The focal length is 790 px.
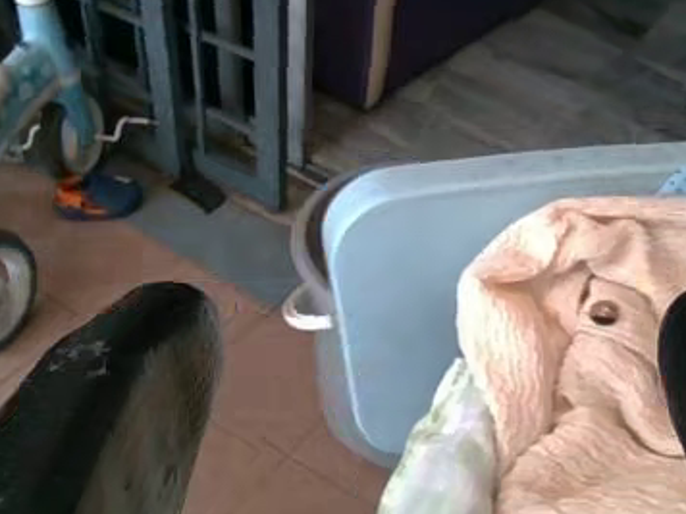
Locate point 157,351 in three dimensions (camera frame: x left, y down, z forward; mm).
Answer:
(19, 10, 81)

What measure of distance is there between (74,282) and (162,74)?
0.340m

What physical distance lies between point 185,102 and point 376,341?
94.8 cm

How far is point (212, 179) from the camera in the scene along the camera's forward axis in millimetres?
1317

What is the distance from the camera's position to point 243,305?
1.135 m

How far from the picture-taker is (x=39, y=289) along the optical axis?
1.142m

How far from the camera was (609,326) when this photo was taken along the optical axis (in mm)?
351

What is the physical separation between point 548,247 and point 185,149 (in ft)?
3.311

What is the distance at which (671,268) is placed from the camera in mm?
379

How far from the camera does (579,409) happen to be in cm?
33.9

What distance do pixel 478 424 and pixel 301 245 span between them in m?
0.568

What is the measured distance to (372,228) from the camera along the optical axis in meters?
0.381

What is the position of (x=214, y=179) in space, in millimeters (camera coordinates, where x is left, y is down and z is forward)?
(209, -126, 1315)

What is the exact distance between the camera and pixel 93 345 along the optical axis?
78mm

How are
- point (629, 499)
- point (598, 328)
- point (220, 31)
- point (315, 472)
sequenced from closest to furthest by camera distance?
point (629, 499), point (598, 328), point (315, 472), point (220, 31)

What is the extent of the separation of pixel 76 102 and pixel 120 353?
124.4 cm

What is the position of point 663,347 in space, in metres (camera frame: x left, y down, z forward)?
(-0.042, 0.012, 0.100)

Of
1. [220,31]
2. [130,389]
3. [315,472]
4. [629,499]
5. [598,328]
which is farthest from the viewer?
[220,31]

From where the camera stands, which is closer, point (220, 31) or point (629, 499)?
point (629, 499)

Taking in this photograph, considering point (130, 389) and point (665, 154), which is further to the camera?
point (665, 154)

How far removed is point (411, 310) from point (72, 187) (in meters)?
0.967

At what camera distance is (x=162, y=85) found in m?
1.228

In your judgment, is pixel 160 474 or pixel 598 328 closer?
pixel 160 474
